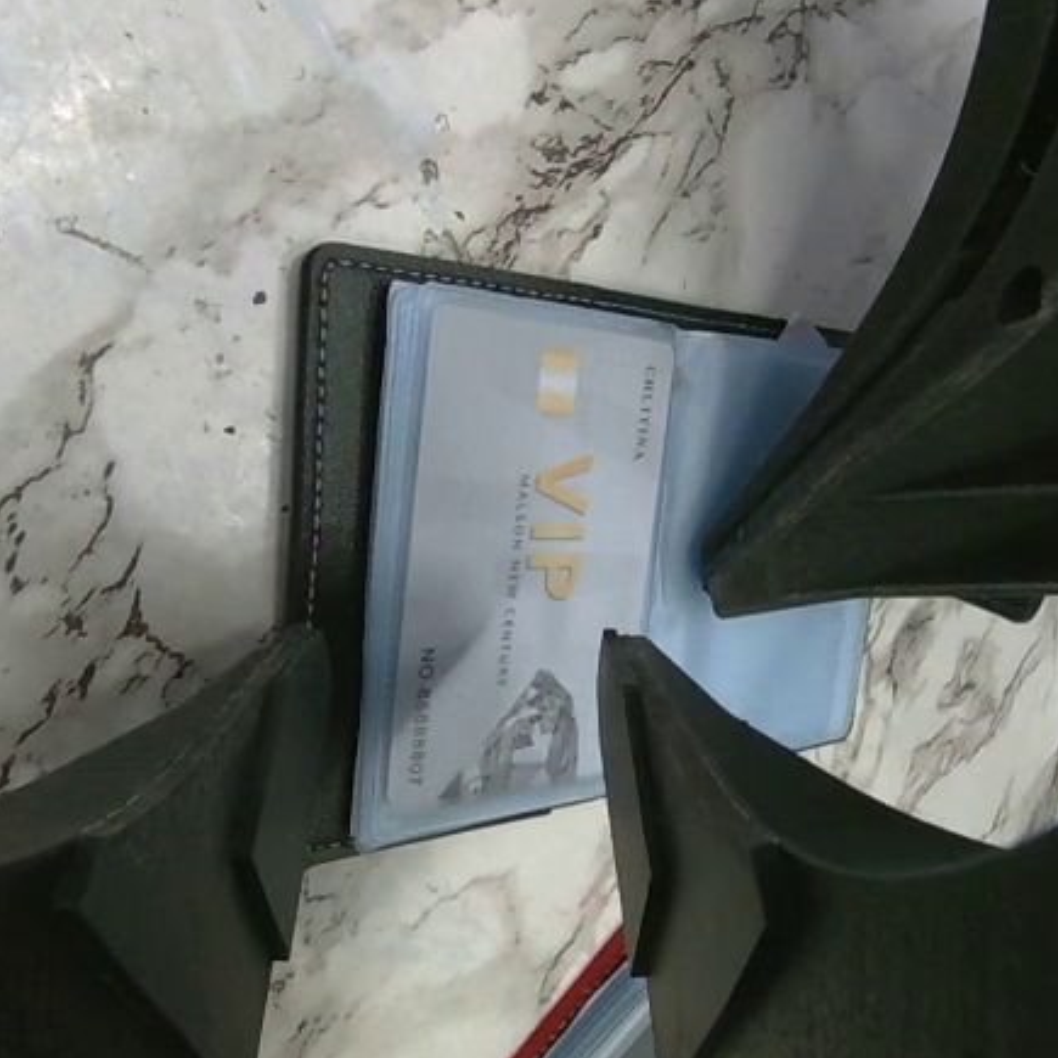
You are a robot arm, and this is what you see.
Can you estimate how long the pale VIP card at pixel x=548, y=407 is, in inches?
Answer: around 3.5 inches
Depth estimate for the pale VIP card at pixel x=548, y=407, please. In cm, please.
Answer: Its depth is about 16.9 centimetres.
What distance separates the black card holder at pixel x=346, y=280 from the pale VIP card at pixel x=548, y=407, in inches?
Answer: My estimate is 1.6 inches.
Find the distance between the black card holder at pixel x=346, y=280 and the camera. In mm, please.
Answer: About 150 millimetres from the camera.
